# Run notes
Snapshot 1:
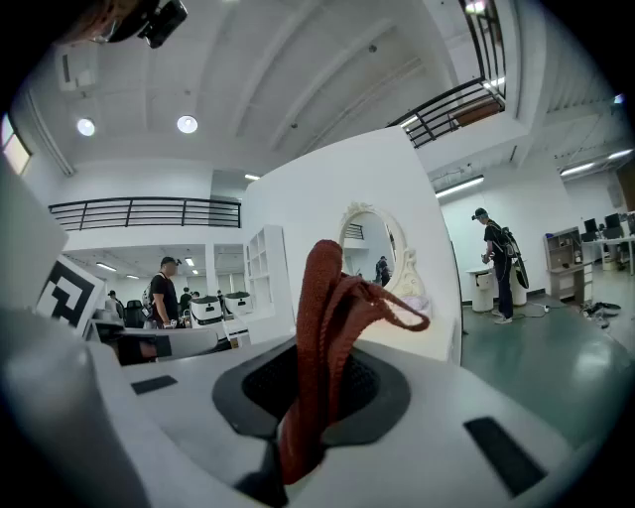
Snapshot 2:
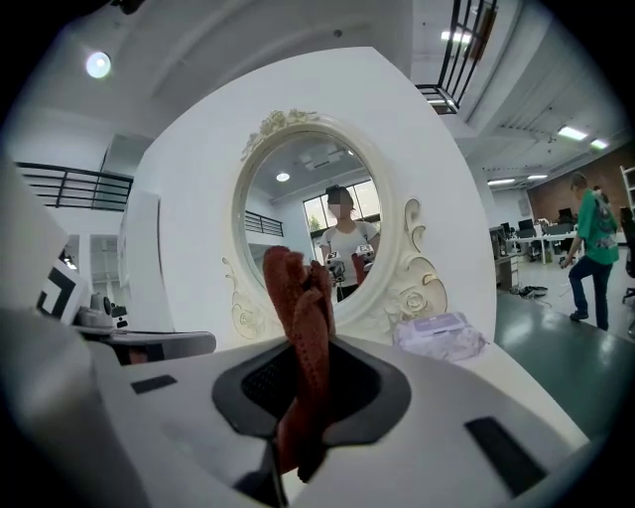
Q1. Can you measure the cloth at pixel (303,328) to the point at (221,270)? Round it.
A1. 54 cm

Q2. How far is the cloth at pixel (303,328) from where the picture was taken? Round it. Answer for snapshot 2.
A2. 9 cm

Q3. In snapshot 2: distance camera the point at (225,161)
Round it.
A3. 49 cm

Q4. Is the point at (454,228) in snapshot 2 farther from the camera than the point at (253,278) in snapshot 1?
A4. nope

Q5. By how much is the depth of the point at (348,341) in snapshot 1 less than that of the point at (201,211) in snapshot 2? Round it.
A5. 47 cm

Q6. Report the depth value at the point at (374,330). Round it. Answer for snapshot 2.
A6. 33 cm

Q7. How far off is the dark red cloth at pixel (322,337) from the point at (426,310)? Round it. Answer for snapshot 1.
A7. 79 cm

